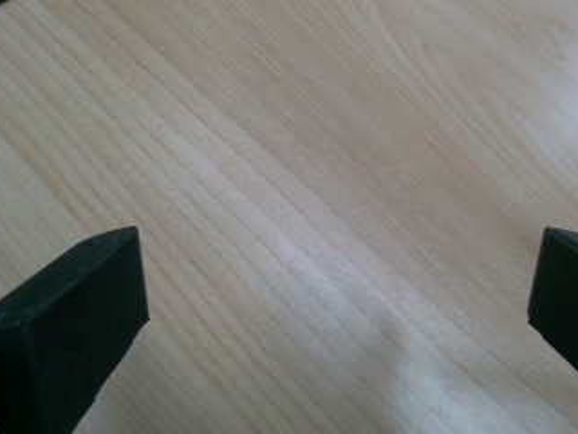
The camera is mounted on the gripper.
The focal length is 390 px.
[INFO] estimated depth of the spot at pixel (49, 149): 16.1 centimeters
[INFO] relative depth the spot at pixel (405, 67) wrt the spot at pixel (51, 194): 3.5 centimeters
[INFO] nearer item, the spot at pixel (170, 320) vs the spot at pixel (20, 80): the spot at pixel (170, 320)
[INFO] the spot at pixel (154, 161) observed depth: 16.2 centimeters
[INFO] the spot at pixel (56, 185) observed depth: 15.6 centimeters
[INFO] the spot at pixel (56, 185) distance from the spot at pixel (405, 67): 16.3 centimeters
